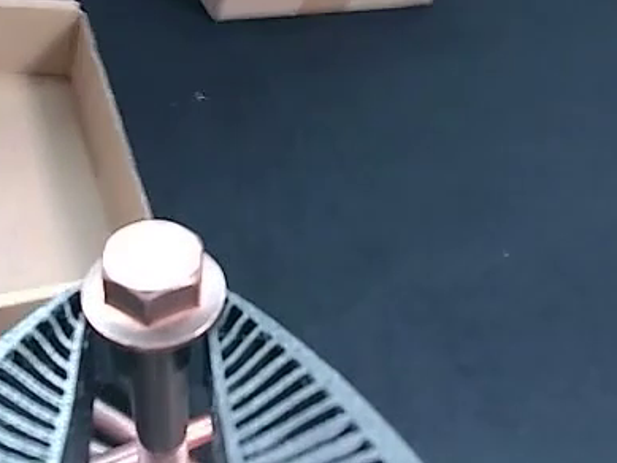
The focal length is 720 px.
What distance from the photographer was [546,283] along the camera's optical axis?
0.37 m

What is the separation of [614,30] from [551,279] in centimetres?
23.3

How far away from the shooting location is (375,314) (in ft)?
1.04

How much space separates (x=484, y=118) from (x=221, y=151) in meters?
0.16

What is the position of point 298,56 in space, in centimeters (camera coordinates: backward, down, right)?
(-38.1, -9.3, -0.5)

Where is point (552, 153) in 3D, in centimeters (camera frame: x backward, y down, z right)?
(-42.2, -4.4, 13.5)

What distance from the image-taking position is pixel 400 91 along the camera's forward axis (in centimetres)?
39.8

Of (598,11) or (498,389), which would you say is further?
(598,11)

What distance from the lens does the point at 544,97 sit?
1.461 ft

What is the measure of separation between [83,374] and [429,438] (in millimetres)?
223

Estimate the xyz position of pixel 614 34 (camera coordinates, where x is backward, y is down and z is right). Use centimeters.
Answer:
(-51.3, -13.4, 20.5)

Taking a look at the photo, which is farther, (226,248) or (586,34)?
(586,34)

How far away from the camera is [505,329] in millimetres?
345

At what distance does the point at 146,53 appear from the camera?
339 millimetres

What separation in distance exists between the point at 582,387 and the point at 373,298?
0.10 metres

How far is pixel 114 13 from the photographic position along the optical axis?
0.34m

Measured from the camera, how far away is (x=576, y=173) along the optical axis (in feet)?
1.38

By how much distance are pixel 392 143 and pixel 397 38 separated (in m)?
0.08

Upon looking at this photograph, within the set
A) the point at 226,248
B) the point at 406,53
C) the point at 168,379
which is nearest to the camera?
the point at 168,379

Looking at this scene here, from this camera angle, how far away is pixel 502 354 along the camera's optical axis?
0.34m

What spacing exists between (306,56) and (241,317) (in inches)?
11.54

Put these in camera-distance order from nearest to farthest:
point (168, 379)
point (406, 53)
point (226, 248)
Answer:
point (168, 379), point (226, 248), point (406, 53)
